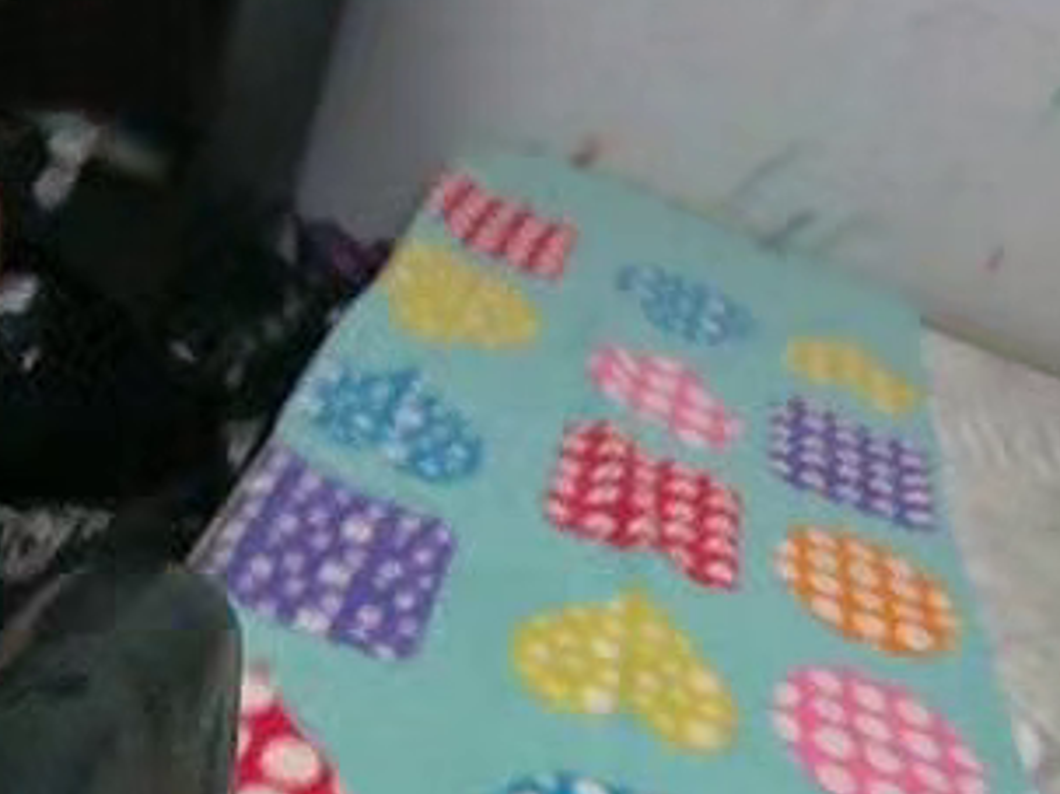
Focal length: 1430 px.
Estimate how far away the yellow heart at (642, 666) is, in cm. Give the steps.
Actual size ≈ 12.1 cm
Endpoints: (518, 627), (728, 693)
Size in the image = √((728 − 518)² + (693 − 627)²) = 220 px
Distance from the camera = focal length × actual size ÷ size in the image = 1430 × 12.1 ÷ 220 = 78.7 cm
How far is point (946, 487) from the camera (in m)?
1.112
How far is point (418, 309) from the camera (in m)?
1.002
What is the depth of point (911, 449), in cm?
114.1
